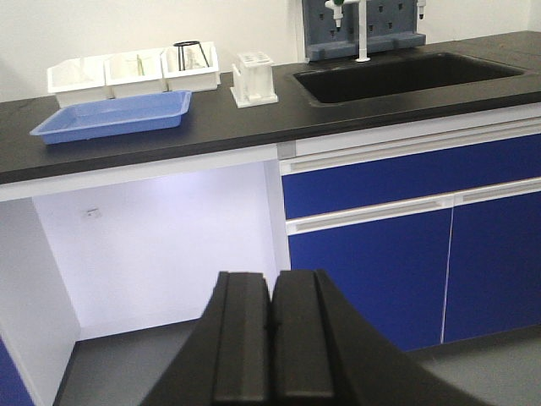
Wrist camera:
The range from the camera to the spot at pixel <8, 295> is 100 centimeters.
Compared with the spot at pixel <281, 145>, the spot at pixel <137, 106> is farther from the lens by 25 centimeters.
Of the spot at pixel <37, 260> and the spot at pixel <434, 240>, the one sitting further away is the spot at pixel <37, 260>.
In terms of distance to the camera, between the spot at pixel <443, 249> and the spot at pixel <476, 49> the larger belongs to the spot at pixel <476, 49>.
